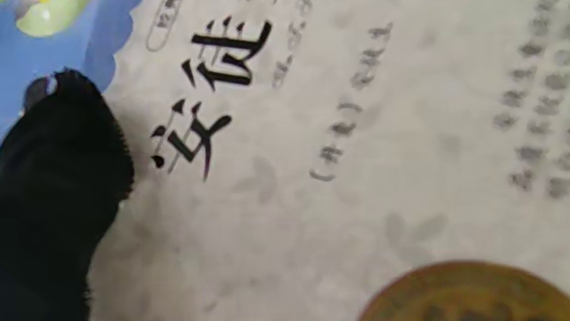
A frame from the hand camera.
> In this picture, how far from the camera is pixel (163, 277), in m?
0.090
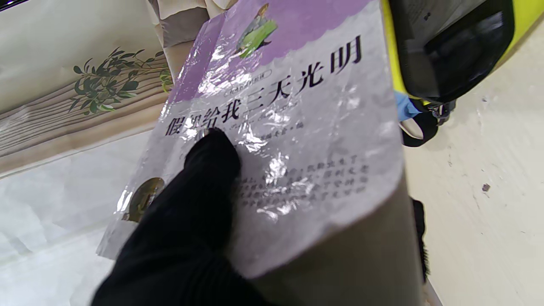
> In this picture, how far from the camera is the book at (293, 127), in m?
0.099
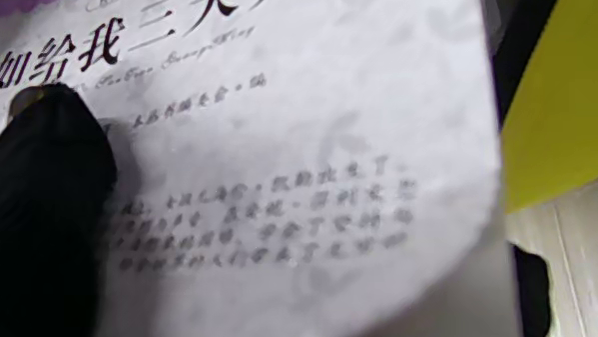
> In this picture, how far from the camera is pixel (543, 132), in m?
0.159
